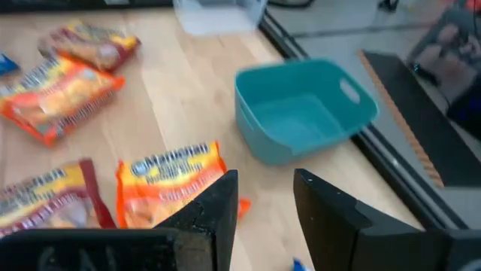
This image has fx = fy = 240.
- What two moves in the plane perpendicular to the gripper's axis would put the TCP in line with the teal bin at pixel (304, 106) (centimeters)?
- right 10.6 cm / down 5.1 cm
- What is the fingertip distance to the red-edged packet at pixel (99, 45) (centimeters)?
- 41.6 cm
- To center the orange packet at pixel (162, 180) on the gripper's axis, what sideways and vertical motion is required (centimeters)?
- left 10.4 cm / down 9.3 cm
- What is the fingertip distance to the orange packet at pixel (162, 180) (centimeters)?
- 20.9 cm
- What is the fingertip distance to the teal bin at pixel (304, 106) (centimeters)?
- 36.6 cm
